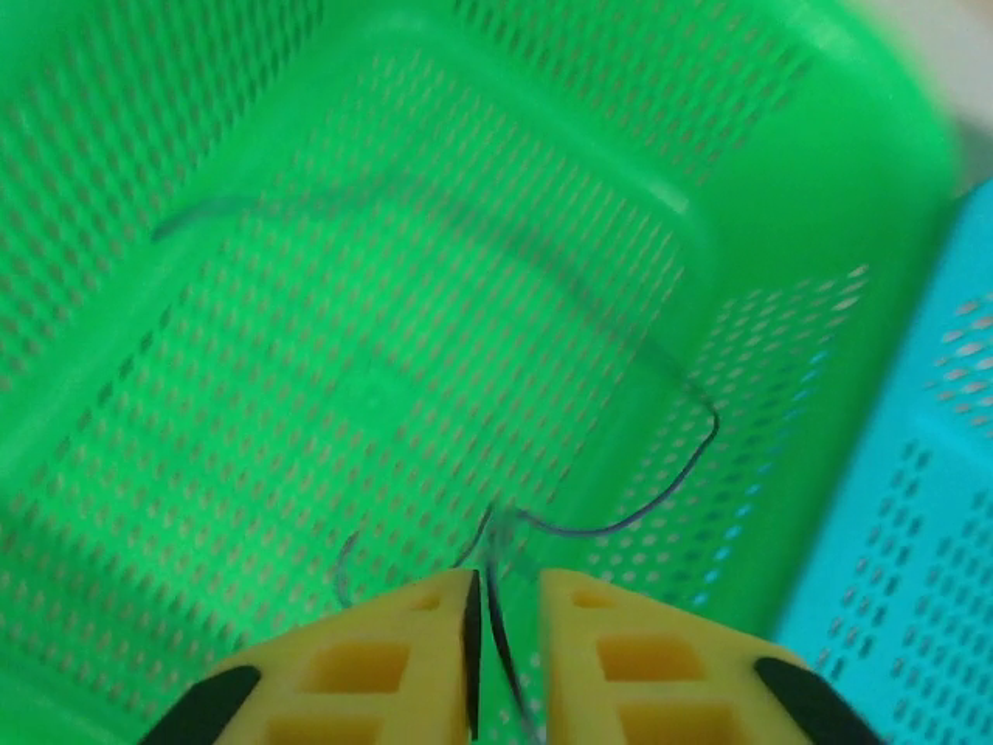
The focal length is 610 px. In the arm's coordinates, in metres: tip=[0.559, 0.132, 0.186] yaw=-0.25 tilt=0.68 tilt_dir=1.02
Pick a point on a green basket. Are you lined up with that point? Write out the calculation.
Green basket: at (349, 263)
Spot straight below the gripper: (417, 536)
Gap right in the image ≈ -0.030 m
Gap up in the image ≈ 0.108 m
Image right, in the arm's axes = (cos(yaw), sin(yaw)) = (cos(-0.25), sin(-0.25)) = (0.969, -0.247)
Image up, in the arm's axes = (-sin(yaw), cos(yaw)) = (0.247, 0.969)
Move = gap right × image right + gap up × image up = -0.030 × (0.969, -0.247) + 0.108 × (0.247, 0.969) = (-0.002, 0.112) m
Goal = tip + move = (0.559, 0.132) + (-0.002, 0.112) = (0.557, 0.244) m
Length of the move = √((-0.002)² + 0.112²) = 0.112 m
Lined up (within 0.02 m)? 0.112 ≥ 0.02, so no
